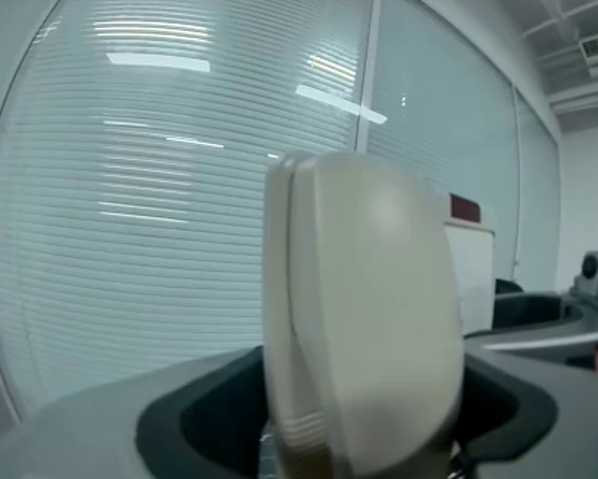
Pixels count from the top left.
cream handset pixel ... (x=360, y=325)
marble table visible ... no
